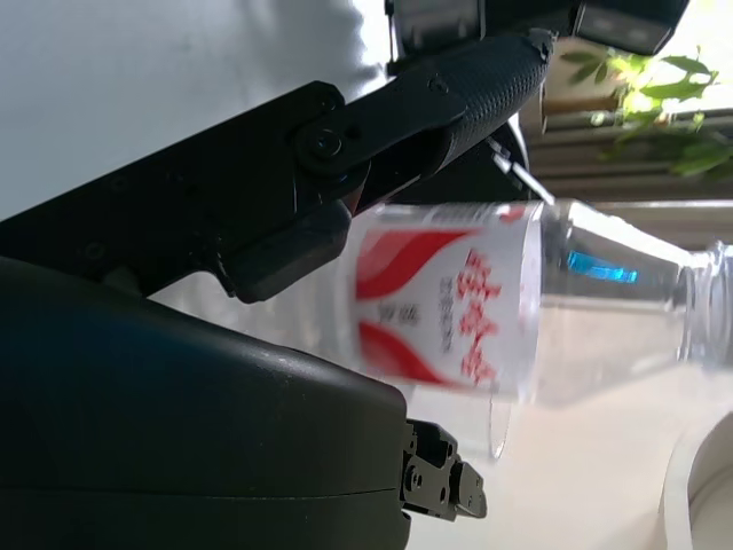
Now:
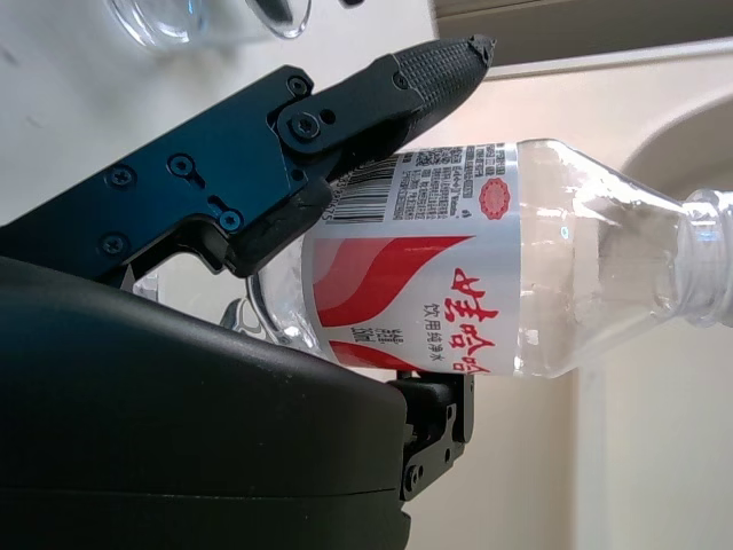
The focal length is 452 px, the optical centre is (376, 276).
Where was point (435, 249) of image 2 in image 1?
moved
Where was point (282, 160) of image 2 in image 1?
moved
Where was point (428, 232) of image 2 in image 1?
moved
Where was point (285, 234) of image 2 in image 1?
on the gripper
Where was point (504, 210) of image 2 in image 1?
moved
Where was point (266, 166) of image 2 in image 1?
moved
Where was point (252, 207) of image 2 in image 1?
moved
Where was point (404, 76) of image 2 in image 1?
moved
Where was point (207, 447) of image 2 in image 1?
on the gripper
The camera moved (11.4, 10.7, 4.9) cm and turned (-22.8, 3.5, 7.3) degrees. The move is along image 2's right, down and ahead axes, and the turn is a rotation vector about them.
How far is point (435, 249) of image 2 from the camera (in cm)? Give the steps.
Match in image 1: it moved, so can't triangulate
Depth by eye: about 9.5 cm
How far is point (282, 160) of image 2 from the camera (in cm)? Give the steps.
Match in image 1: it moved, so can't triangulate
Depth by eye: about 8.2 cm
